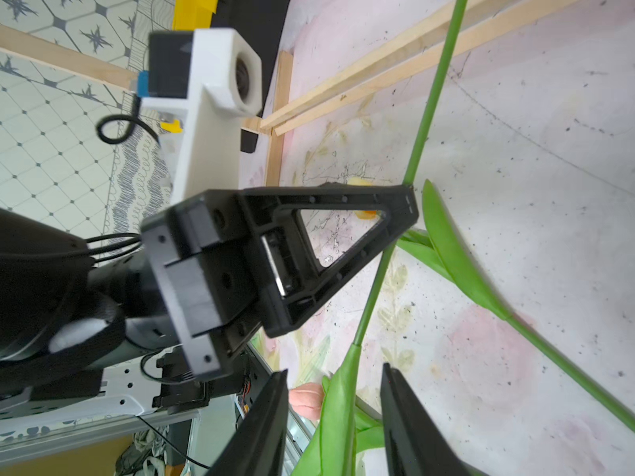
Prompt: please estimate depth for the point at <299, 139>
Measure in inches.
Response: 17.2

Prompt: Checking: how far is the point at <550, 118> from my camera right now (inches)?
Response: 6.2

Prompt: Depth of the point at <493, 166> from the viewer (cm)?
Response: 18.4

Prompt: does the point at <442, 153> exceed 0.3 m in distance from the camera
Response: nope

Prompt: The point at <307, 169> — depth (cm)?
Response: 40.4

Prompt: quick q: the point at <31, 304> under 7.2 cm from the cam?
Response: nope

